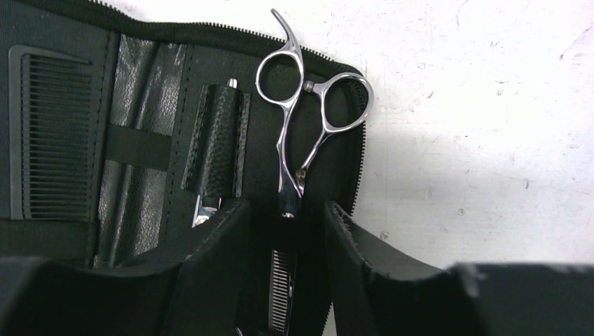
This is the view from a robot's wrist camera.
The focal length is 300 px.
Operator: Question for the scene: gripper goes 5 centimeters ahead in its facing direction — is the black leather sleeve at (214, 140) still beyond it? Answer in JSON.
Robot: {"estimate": false}
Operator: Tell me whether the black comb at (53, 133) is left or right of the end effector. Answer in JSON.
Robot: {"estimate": "left"}
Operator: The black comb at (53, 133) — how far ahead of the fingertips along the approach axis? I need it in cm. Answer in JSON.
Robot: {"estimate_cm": 2.0}
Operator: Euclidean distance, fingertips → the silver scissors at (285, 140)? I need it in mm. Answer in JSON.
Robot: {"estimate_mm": 32}
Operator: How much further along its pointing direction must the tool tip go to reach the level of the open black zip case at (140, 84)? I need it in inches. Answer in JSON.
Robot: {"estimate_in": 1.7}
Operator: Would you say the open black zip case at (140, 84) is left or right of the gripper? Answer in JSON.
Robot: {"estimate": "left"}
